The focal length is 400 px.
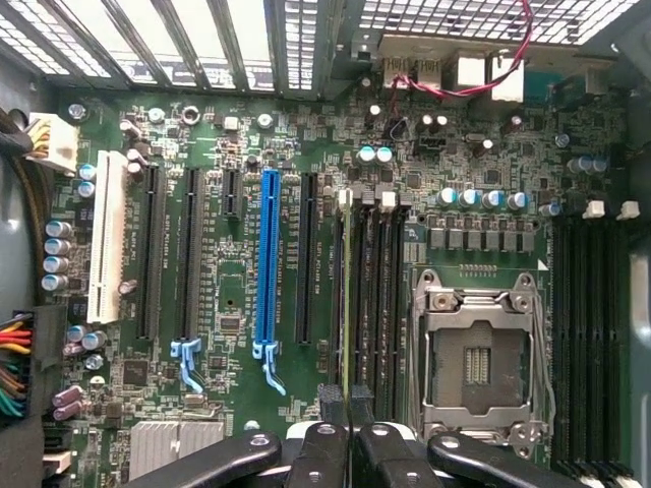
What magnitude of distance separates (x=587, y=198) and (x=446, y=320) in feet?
0.360

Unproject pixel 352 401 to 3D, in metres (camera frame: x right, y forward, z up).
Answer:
(0.009, 0.127, -0.048)

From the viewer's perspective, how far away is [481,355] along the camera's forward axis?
219 mm

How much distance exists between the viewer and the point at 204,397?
0.685 feet

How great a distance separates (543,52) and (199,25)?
0.165 meters

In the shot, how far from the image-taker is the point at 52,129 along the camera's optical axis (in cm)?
19.0

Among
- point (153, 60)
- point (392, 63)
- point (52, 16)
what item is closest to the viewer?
point (52, 16)

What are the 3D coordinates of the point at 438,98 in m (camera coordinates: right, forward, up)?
(0.063, 0.219, 0.083)

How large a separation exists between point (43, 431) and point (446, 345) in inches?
8.34

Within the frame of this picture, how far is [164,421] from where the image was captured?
0.206 meters

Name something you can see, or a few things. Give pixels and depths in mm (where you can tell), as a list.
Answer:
- processor socket (478, 357): 218 mm
- ram (345, 295)

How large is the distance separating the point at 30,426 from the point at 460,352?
0.685ft

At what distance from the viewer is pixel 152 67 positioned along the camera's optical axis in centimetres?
19.4

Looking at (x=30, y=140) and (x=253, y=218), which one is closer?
(x=30, y=140)

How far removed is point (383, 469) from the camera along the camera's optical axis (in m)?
0.080

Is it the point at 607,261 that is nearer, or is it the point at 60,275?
the point at 60,275

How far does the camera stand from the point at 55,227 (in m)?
0.200

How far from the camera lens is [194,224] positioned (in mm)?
206
